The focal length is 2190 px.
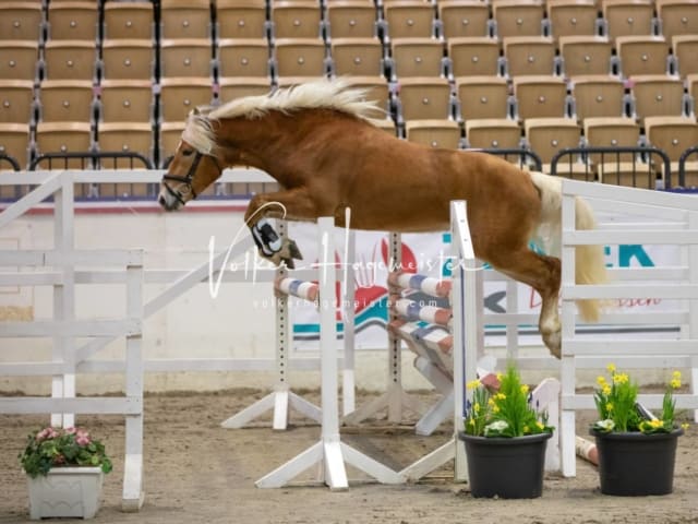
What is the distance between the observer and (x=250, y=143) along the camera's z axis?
12549 millimetres

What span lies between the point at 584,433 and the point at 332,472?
3500 millimetres

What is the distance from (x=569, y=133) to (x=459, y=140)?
1.07m

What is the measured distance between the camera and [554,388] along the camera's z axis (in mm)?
10315

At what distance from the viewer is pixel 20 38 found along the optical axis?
2079 cm

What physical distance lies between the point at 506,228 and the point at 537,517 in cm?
453

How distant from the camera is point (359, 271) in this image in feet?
53.4

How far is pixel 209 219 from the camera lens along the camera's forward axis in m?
16.2

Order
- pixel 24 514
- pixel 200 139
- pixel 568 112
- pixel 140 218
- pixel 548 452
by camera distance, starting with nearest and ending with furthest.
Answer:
pixel 24 514, pixel 548 452, pixel 200 139, pixel 140 218, pixel 568 112

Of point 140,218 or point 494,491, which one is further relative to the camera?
point 140,218

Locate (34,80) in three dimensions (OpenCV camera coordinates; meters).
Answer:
(-2.84, -1.64, 19.76)

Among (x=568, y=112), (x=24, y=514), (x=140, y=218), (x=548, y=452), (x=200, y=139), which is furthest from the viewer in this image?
(x=568, y=112)

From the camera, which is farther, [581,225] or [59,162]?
[59,162]

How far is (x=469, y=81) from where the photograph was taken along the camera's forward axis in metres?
19.4

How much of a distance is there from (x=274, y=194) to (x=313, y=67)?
26.7ft

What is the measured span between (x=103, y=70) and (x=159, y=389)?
464 cm

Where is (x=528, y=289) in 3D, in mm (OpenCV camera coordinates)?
(1341, 208, 16362)

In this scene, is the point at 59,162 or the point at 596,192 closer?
the point at 596,192

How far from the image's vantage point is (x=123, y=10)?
834 inches

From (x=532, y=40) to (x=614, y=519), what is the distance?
42.2ft

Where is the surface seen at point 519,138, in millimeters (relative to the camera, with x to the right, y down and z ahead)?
(1414, -1026, 18141)

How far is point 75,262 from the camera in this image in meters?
9.14

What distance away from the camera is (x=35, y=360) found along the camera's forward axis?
52.0 ft
